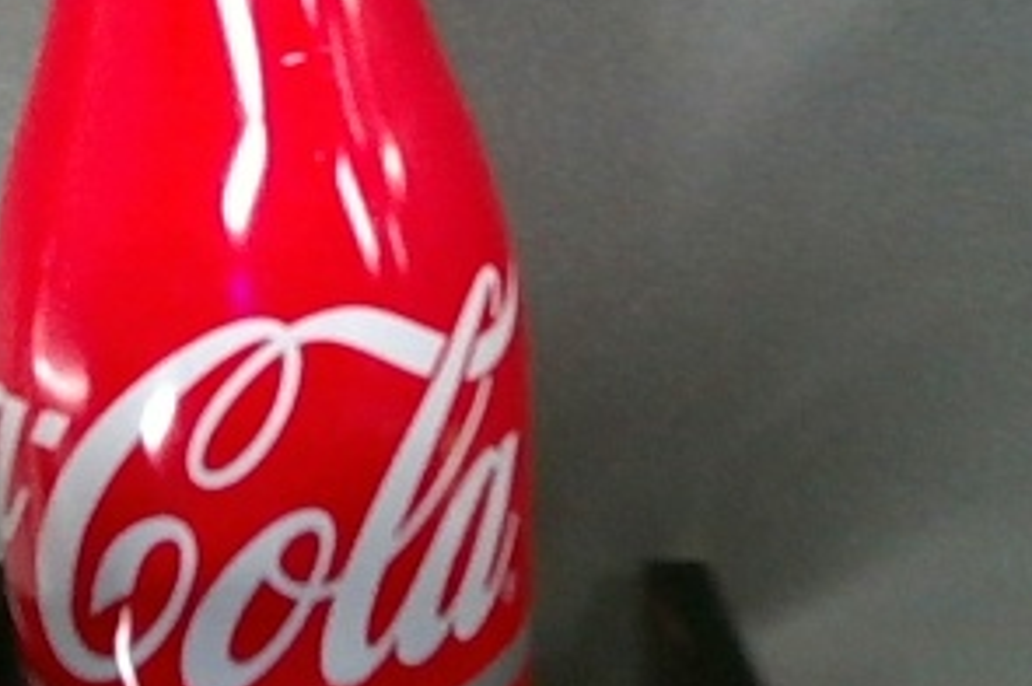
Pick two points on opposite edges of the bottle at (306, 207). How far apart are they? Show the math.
Physical span ≈ 4.3 cm
Edge pixels: (3, 215), (499, 202)
Span in pixels = √((499 - 3)² + (215 - 202)²) = 496 px
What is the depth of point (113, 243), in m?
0.108
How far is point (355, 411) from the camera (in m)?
0.106
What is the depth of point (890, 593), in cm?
16.0
